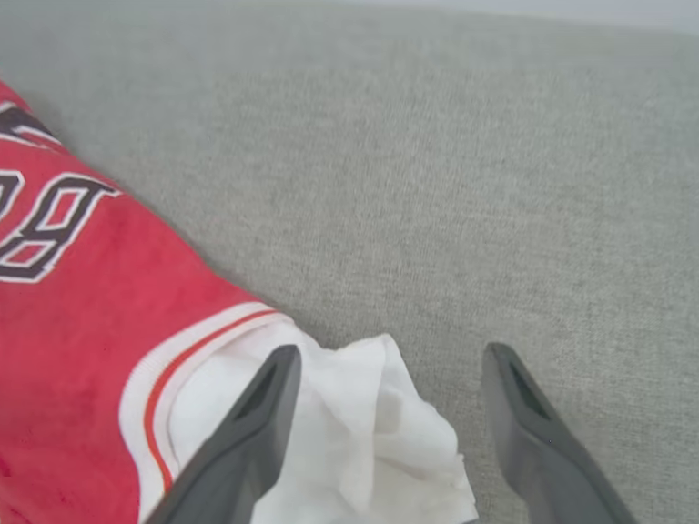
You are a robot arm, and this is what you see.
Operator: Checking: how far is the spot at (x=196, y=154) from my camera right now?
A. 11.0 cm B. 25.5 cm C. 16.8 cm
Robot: B. 25.5 cm
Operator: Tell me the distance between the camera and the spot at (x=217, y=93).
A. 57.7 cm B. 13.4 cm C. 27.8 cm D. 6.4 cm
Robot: C. 27.8 cm
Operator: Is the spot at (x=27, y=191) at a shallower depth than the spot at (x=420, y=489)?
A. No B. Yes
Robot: A. No
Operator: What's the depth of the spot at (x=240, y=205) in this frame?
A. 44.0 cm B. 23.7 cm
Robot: B. 23.7 cm
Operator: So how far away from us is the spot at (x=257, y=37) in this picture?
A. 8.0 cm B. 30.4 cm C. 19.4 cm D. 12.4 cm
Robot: B. 30.4 cm
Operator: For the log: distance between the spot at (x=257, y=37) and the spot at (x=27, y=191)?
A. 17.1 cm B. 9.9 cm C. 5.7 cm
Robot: A. 17.1 cm
